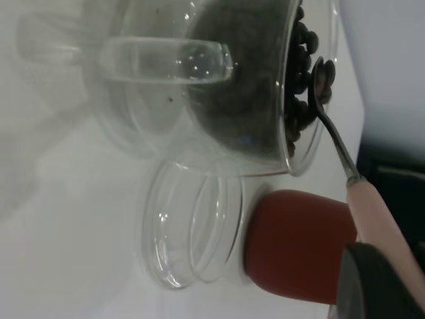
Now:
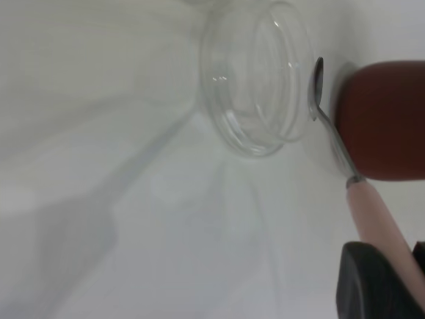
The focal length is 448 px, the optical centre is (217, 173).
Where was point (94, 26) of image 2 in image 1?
[55, 191]
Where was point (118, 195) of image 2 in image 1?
out of view
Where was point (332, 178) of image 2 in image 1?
[234, 291]
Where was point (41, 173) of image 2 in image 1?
out of view
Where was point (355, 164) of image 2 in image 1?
[256, 280]
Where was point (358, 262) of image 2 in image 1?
on the gripper
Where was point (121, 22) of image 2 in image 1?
[81, 183]
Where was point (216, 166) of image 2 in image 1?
[139, 303]
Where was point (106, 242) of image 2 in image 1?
out of view
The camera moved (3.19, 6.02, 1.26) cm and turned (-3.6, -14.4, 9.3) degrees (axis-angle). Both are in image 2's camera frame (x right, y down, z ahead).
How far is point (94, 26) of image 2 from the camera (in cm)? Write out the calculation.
Match in image 1: (55, 191)
Lens distortion: small
Without the rotation = (55, 191) rotated by (3.6, 14.4, -9.3) degrees = (176, 178)
Parallax in y = 178 − 26 = 152 px
Pixels from centre = 178 − 173 = 5 px
Depth = (focal length × move down − pixels from centre × move ahead) ÷ parallax = (448 × 6.02 − 5 × 1.26) ÷ 152 = (2696.96 − 6.3) ÷ 152 = 2690.66 ÷ 152 = 17.7 cm
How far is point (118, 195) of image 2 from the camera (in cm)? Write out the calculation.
Match in image 1: out of view, so can't triangulate
Depth by eye ≈ 19.1 cm
